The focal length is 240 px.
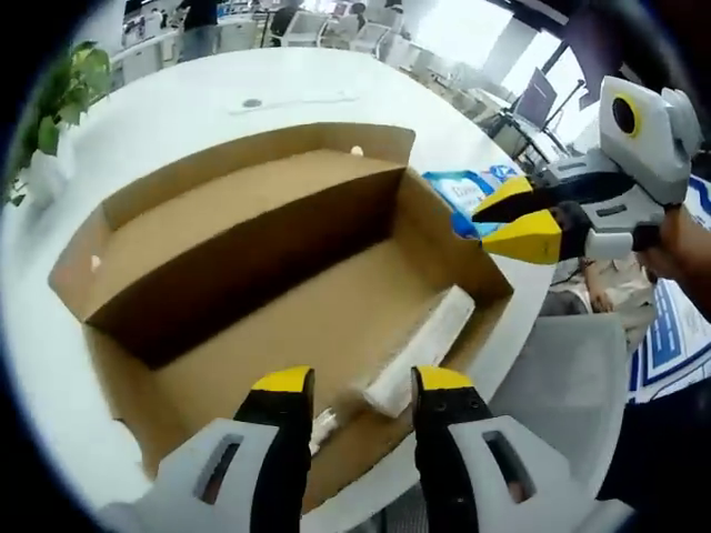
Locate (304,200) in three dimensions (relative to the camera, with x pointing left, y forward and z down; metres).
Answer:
(0.041, 0.154, -0.044)

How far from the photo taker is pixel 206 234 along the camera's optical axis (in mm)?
117

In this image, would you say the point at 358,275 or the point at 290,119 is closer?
the point at 358,275

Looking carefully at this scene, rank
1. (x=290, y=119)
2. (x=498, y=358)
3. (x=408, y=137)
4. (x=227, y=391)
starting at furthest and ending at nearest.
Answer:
(x=290, y=119), (x=498, y=358), (x=408, y=137), (x=227, y=391)

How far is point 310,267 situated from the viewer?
0.719 feet

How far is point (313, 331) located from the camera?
0.19 metres

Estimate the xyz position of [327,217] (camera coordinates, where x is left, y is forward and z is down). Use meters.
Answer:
(0.030, 0.187, -0.039)

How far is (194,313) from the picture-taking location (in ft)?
0.49

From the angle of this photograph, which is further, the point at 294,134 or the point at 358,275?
the point at 294,134

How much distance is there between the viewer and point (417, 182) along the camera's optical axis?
0.20 metres

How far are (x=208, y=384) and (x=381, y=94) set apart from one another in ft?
2.23

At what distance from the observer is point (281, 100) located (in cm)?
36.0

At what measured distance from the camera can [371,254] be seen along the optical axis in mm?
247

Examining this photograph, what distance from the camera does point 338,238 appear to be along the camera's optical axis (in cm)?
22.6

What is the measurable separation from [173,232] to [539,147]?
92.5cm

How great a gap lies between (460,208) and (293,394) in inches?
11.25

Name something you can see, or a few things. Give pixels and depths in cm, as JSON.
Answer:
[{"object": "white paper roll", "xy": [422, 350], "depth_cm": 15.1}]

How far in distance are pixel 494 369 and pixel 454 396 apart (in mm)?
220
